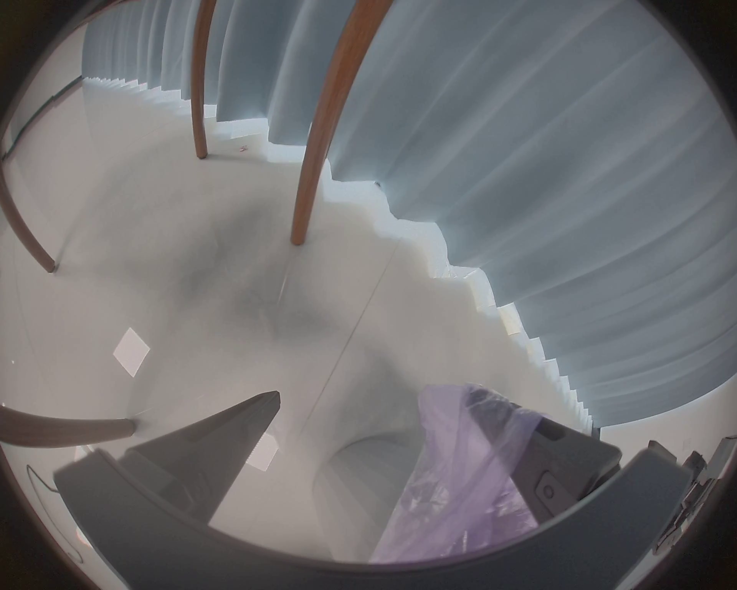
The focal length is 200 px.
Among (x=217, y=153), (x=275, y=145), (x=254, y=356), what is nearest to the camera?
(x=254, y=356)

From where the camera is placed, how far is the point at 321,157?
0.204 metres

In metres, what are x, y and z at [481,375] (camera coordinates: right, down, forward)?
(0.298, 0.208, 0.460)

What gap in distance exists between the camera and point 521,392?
1.701ft

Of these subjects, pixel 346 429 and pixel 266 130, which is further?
pixel 266 130

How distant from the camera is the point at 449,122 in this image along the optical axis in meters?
0.268

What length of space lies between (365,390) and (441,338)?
8.61 inches

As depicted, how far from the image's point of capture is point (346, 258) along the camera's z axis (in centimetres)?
39.3

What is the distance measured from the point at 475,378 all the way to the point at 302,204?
53.1 cm

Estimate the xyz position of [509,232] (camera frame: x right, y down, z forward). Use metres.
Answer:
(0.296, -0.132, 0.353)

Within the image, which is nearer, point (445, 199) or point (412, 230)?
point (445, 199)

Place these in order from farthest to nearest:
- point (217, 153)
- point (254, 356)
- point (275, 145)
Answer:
point (275, 145)
point (217, 153)
point (254, 356)

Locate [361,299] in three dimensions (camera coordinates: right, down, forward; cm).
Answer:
(-1.4, 0.7, 37.6)

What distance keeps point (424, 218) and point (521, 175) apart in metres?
0.251

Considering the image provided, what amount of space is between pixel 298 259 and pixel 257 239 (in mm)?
83

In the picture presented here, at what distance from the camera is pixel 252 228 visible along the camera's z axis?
32.5 centimetres

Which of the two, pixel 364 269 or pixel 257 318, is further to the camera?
pixel 364 269

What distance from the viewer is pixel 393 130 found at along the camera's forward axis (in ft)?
1.077

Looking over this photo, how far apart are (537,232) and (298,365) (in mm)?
594

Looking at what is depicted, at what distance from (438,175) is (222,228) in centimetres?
41.6

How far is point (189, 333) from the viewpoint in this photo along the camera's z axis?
0.227 meters

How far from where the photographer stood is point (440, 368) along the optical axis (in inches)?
16.00

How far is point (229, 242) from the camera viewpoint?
297 millimetres
